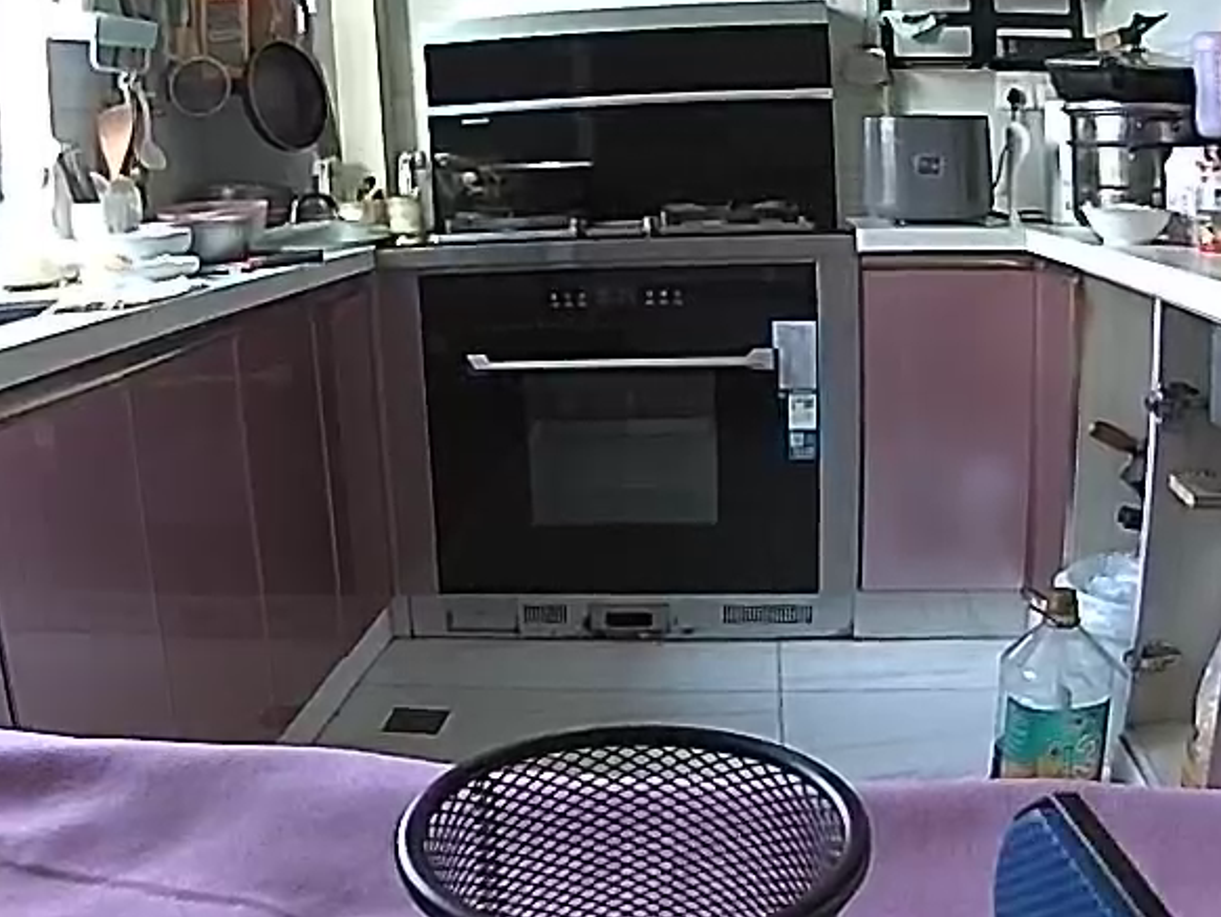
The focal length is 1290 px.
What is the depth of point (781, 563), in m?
2.39
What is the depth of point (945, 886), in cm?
34.7
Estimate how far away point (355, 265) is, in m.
2.21
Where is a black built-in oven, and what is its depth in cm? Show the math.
Location: (630, 420)
Endpoints: (429, 444), (823, 425)
Size in the image = √((823 − 429)² + (444 − 425)²) = 394 px
Real size ≈ 74.1 cm
Depth = focal length × real size / size in the image = 1290 × 74.1 / 394 = 242.6 cm
